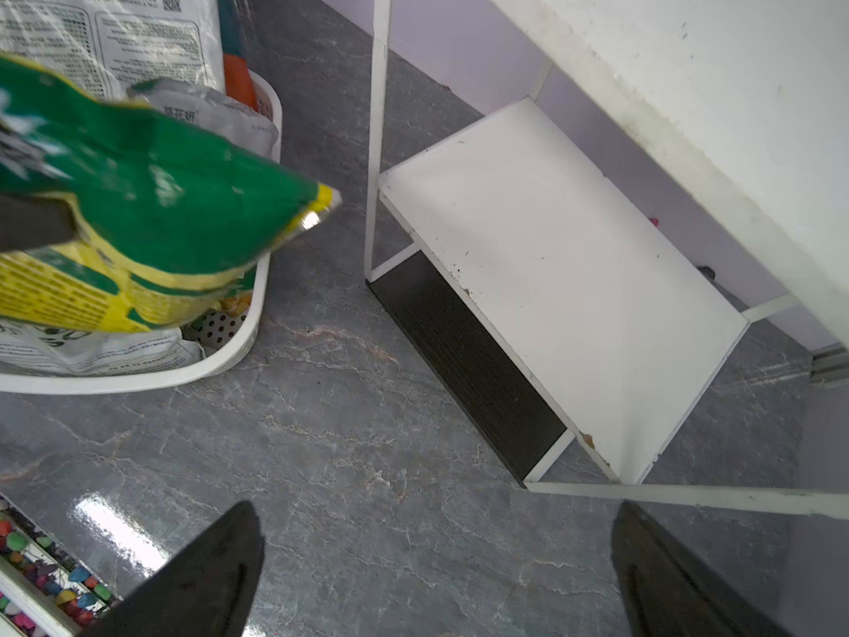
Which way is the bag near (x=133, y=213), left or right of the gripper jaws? left
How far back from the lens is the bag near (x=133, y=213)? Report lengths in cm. approximately 11 cm
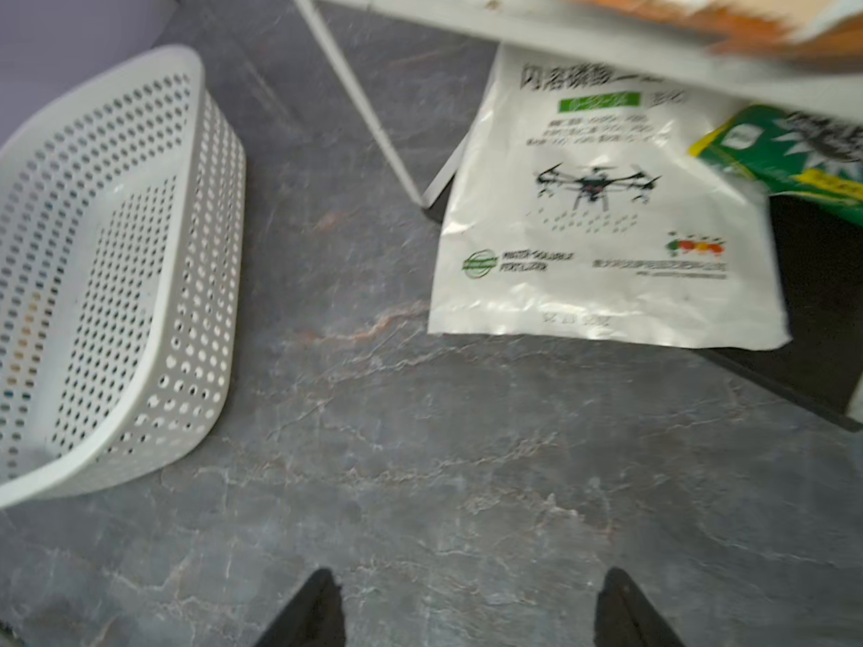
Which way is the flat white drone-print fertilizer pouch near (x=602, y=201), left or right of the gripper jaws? right
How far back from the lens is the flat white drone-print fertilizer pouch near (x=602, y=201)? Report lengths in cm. approximately 29 cm
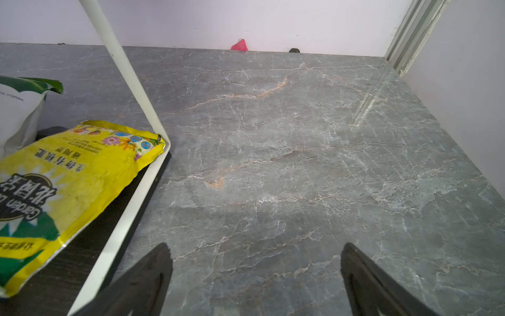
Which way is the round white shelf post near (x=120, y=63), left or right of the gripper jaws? left
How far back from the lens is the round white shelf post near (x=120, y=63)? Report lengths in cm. approximately 14 cm
